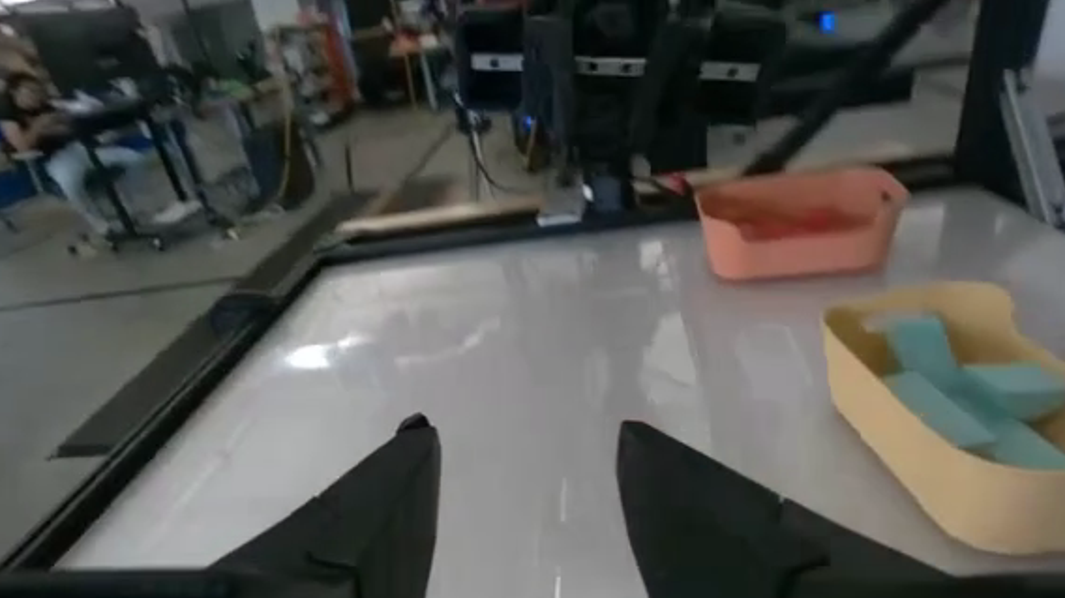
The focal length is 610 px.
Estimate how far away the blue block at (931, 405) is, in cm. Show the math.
Actual size: about 5.5 cm
Endpoints: (892, 375), (985, 447)
Apparent size = sqrt((985 - 892)^2 + (447 - 375)^2) = 118 px
Distance = focal length * actual size / apparent size = 610 * 5.5 / 118 = 28.4 cm
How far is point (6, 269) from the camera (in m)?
4.190
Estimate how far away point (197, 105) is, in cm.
399.0
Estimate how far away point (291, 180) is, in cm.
406.2
